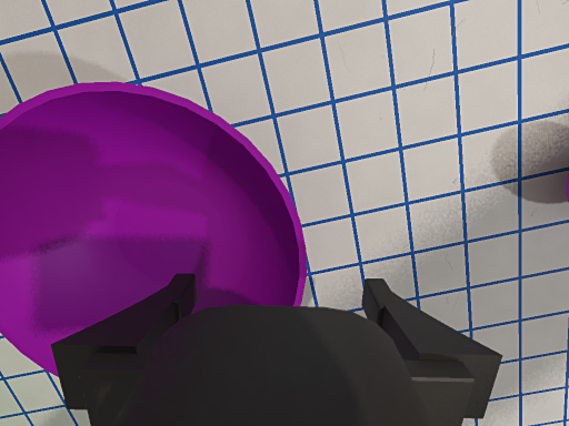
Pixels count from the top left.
Measured from the camera, the bowl near (133, 212) is 15.9 cm away.
Straight-line distance, pixel (398, 260) to the bowl near (133, 212): 14.9 cm.
Looking through the camera, pixel (6, 119) is about 10.7 cm away.
Measured from the camera, pixel (399, 22) is 13.7 cm away.
Straight-line distance, pixel (21, 256) to pixel (6, 119): 6.8 cm.
Pixel (208, 239) has a depth from the camera of 16.3 cm.
